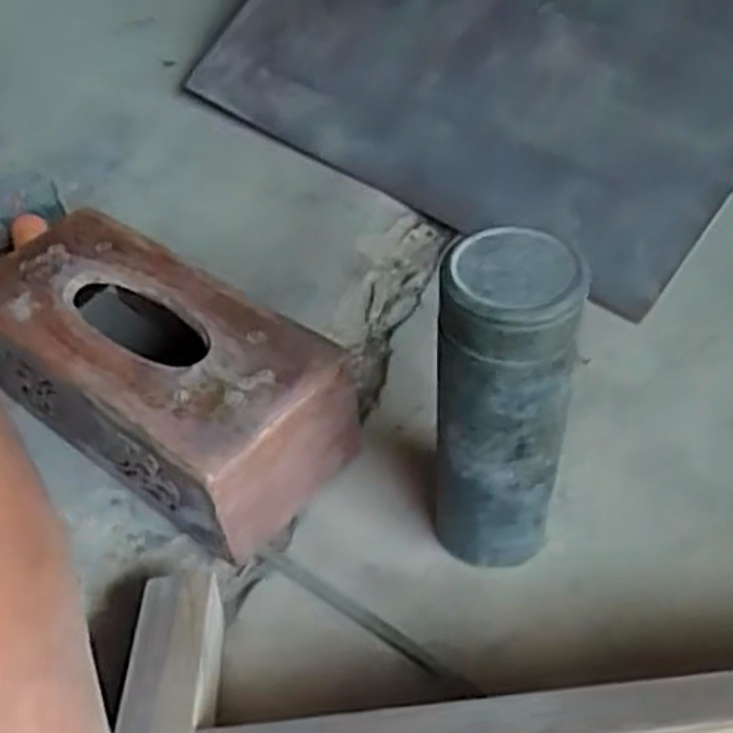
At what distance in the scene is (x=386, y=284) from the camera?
0.777m

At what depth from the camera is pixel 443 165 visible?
2.747 ft

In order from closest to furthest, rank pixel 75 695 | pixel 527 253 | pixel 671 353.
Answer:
pixel 75 695 < pixel 527 253 < pixel 671 353

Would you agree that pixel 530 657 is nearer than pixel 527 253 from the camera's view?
No

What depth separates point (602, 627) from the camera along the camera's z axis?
0.554 m

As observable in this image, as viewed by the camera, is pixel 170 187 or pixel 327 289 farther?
pixel 170 187

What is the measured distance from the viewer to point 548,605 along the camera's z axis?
56.2 centimetres

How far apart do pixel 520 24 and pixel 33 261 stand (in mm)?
486

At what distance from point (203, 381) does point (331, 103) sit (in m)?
0.442

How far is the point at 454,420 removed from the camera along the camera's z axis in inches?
19.17

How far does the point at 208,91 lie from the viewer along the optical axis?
98.5 cm

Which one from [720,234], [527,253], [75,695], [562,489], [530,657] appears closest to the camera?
[75,695]

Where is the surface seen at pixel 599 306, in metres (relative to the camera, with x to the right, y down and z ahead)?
(0.174, -0.044, 0.703)

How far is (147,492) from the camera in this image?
0.601 m

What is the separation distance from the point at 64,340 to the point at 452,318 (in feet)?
0.901

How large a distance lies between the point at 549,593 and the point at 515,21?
1.765 ft

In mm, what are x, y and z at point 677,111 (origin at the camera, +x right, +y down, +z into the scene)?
(253, -207, 771)

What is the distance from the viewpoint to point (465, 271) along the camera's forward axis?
445 millimetres

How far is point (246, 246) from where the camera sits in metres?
0.840

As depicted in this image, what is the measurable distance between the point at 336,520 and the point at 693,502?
0.232 m

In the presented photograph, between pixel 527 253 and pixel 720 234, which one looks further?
pixel 720 234

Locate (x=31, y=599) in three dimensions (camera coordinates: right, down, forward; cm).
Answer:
(-10.7, 7.5, 29.7)

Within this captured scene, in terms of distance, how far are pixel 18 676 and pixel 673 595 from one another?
0.408m
